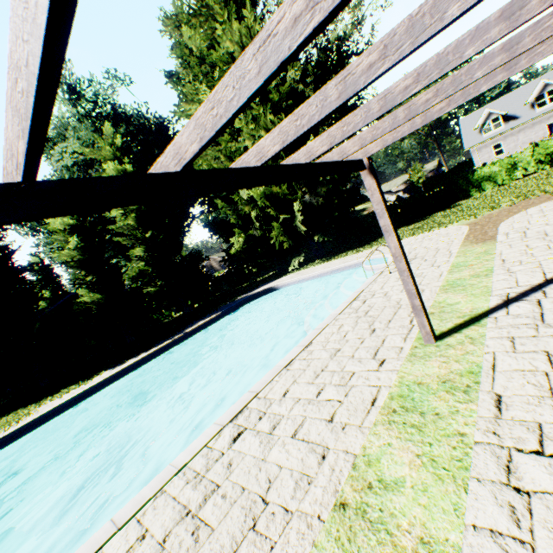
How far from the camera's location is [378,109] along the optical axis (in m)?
2.38

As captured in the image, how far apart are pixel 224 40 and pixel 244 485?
2563 cm

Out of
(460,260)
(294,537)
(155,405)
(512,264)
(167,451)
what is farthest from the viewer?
(155,405)

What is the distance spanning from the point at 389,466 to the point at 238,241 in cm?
2183

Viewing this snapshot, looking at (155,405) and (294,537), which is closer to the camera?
(294,537)

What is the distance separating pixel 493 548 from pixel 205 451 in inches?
135

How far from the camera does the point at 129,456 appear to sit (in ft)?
33.0

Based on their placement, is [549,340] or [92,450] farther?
[92,450]

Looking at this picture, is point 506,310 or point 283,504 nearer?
point 283,504

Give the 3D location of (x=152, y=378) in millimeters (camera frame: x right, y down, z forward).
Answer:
(-5921, 4889, 13203)

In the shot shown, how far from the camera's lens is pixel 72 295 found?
25.9 meters

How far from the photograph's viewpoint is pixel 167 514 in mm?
3191

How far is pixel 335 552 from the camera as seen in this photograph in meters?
2.14

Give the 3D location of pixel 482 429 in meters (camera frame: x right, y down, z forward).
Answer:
(1.96, 1.45, 2.62)

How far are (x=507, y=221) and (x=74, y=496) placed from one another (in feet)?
57.6

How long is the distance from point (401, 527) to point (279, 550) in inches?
40.2

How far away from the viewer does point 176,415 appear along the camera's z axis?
1149 cm

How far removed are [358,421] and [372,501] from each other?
102 cm

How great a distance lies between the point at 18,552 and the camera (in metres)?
7.82

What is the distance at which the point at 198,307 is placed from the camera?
84.5 feet

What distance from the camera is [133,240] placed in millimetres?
22438

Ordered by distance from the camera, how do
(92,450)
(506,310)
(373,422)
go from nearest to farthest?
(373,422), (506,310), (92,450)

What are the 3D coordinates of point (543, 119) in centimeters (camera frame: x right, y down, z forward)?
(2999, -1764, 3111)
